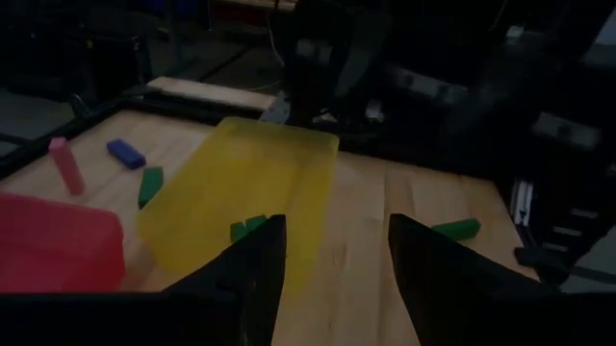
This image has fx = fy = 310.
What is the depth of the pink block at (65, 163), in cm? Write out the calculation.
Actual size ≈ 7.8 cm
Endpoints: (55, 139), (78, 193)
Apparent size = √((78 - 55)² + (193 - 139)²) = 59 px
Depth = focal length × actual size / apparent size = 310 × 7.8 / 59 = 41.0 cm
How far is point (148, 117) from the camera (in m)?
0.60
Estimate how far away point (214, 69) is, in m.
3.05
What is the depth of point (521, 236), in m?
0.44
